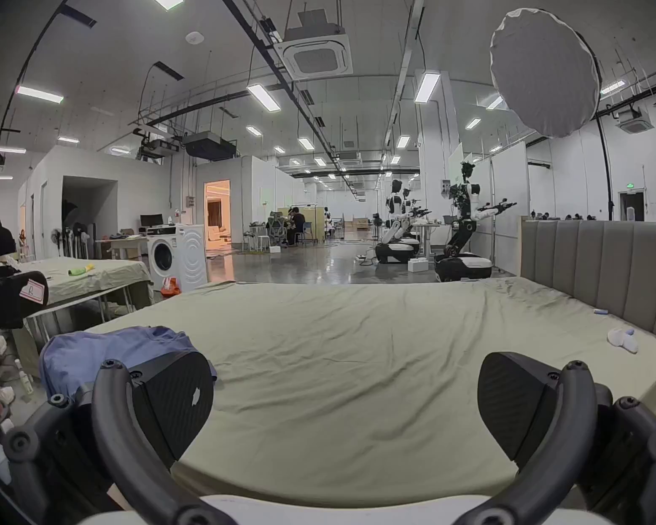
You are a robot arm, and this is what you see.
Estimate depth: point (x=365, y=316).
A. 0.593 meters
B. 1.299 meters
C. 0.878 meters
C
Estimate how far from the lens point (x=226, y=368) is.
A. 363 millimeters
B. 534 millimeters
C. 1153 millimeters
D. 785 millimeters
B
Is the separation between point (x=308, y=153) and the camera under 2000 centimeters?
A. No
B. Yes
B
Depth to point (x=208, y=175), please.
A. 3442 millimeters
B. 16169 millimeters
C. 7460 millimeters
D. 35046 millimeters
C
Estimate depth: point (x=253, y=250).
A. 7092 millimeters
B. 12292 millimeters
A
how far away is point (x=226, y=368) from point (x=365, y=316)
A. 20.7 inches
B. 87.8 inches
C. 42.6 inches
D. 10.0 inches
A
